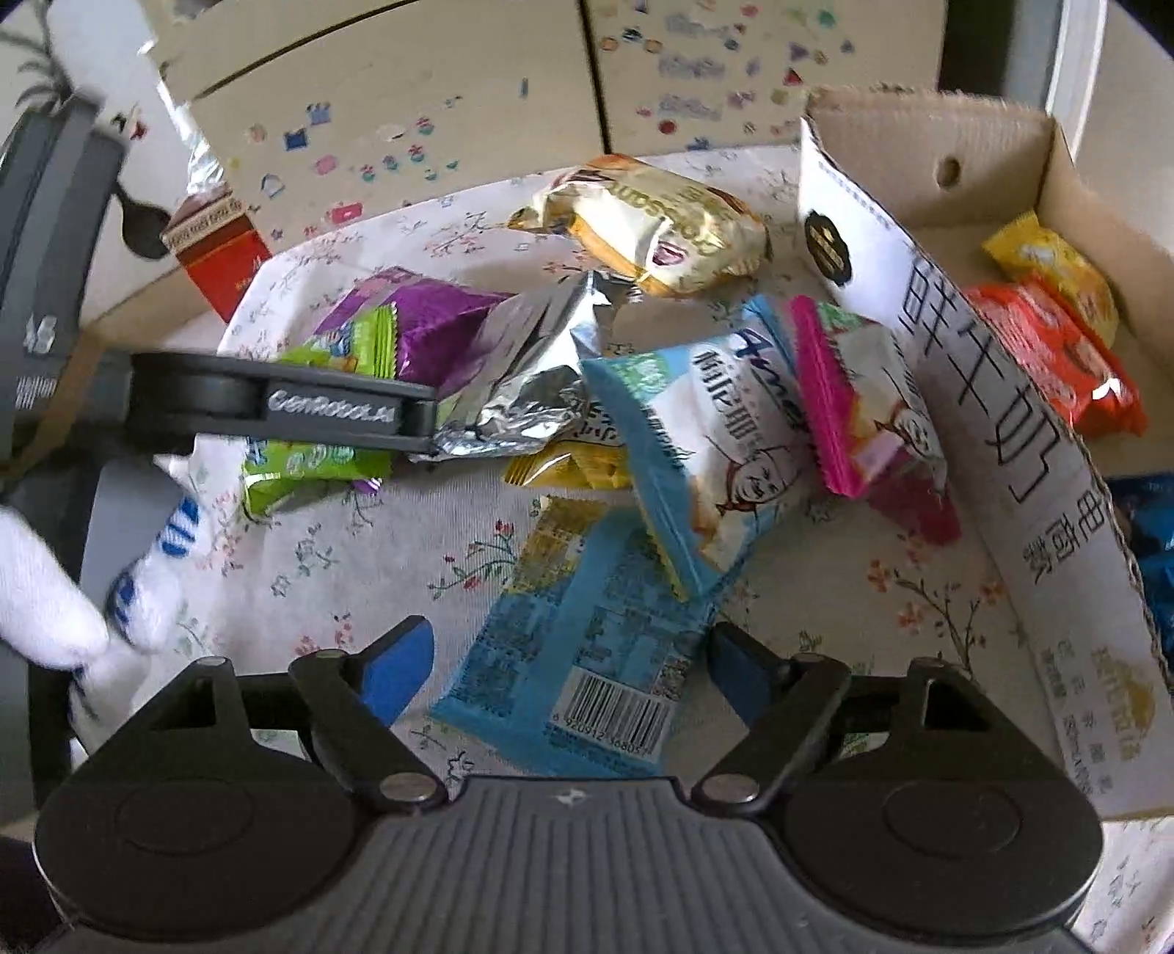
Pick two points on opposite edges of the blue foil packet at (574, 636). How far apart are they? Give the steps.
Actual span ≈ 6.0 cm
Edge pixels: (501, 596), (680, 694)
Span in pixels = √((680 - 501)² + (694 - 596)²) = 204 px
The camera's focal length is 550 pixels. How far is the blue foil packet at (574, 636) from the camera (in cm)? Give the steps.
Distance from the camera = focal length × actual span / span in pixels = 550 × 6.0 / 204 = 16.2 cm
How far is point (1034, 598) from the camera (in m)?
0.126
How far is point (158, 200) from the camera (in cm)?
64.6
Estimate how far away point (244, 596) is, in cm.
19.3
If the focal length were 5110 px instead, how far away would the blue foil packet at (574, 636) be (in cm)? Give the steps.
Distance from the camera = focal length × actual span / span in pixels = 5110 × 6.0 / 204 = 150.3 cm
